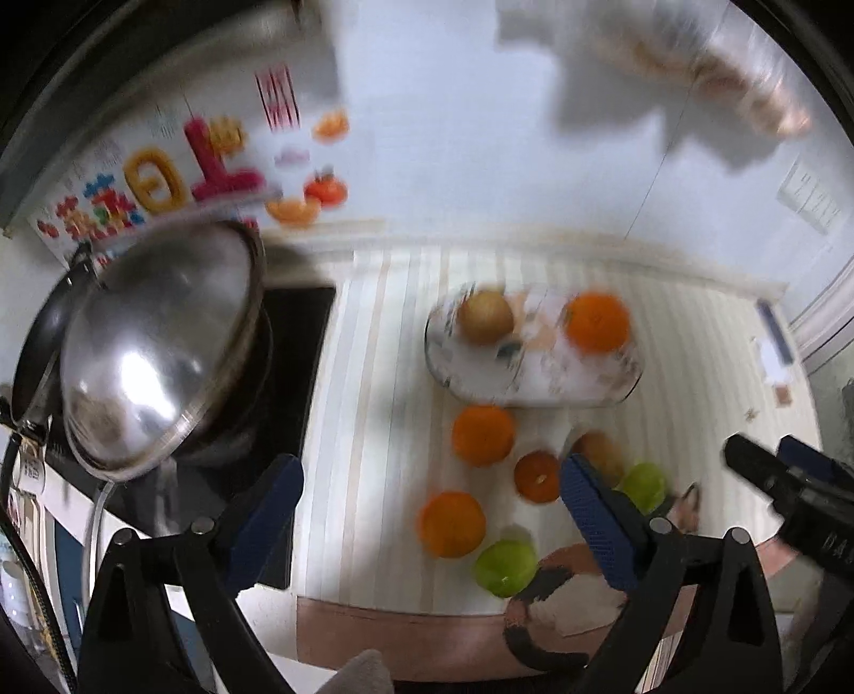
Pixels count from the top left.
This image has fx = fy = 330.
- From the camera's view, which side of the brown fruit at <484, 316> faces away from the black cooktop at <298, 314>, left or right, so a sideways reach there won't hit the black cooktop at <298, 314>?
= right
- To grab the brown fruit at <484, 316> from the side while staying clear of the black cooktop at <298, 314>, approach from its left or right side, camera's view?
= right
